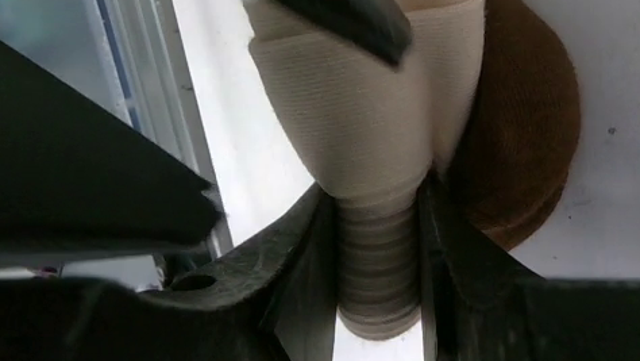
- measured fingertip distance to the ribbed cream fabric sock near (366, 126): 39mm
